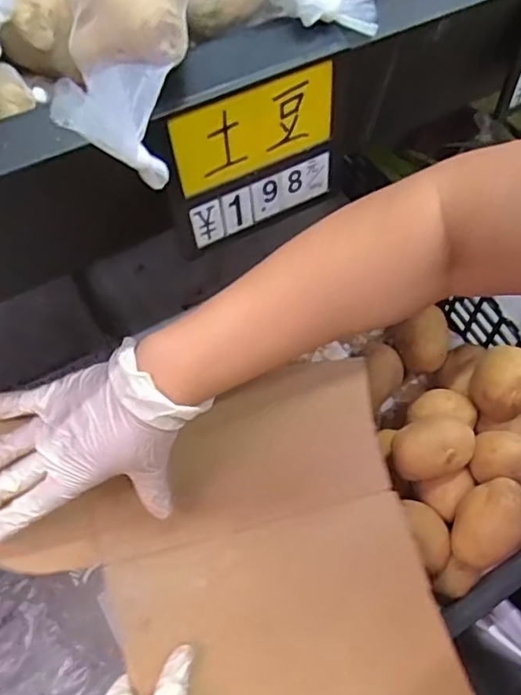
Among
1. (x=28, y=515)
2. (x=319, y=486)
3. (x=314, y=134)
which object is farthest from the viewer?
(x=319, y=486)

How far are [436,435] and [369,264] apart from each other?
12.03 inches

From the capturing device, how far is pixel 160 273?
761mm

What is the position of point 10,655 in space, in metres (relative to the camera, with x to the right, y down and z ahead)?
(-0.265, 0.331, 0.597)

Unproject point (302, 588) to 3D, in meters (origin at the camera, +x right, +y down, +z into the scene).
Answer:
(0.036, 0.209, 0.461)

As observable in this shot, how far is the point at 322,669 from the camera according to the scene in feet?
1.39

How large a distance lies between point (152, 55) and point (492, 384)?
477mm

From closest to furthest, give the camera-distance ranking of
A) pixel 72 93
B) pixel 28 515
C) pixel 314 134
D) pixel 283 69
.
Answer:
pixel 72 93
pixel 283 69
pixel 314 134
pixel 28 515

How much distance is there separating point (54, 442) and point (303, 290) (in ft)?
0.65

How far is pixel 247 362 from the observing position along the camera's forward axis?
1.178 feet

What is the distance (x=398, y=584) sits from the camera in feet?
1.58

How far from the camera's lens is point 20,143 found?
0.28 metres

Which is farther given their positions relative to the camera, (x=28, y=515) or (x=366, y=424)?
(x=366, y=424)

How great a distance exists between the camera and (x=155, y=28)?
10.74 inches

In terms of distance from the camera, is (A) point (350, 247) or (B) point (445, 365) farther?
(B) point (445, 365)

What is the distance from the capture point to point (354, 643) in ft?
1.45

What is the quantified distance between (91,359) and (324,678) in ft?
1.63

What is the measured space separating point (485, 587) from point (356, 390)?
257 millimetres

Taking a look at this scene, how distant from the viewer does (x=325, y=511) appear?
0.51 m

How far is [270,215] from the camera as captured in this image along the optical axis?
1.251ft

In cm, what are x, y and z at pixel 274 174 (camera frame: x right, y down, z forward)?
(1.1, -10.2, 35.7)

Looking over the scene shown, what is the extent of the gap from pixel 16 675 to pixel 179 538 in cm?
30.4

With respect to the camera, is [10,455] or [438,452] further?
[438,452]
